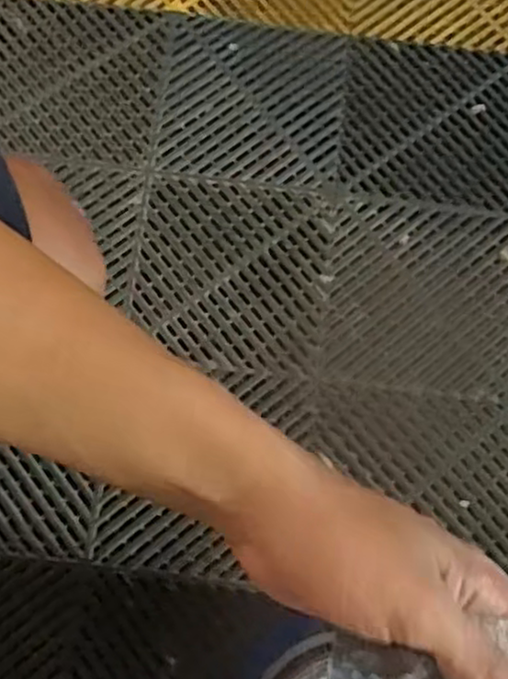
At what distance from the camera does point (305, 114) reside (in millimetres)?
786

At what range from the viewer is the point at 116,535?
698 millimetres

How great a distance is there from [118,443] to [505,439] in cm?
52.6

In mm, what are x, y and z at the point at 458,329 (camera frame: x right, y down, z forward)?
(212, -12, 758)

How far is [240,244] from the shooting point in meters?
0.76

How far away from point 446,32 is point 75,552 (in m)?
0.69

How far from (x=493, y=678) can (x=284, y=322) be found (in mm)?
489

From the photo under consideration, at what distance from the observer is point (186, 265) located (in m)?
0.75

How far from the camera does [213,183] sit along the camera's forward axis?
0.77 metres

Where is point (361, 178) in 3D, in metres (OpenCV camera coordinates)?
(0.115, -0.175, 0.776)

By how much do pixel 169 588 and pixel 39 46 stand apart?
58.9 centimetres

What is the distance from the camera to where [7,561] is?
69.2 centimetres

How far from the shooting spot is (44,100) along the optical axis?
0.78 meters

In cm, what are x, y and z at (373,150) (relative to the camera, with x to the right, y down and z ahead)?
(13.0, -20.8, 78.9)

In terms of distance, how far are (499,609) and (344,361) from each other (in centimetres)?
44.7

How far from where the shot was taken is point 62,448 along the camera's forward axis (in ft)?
1.01

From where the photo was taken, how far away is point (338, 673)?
312mm
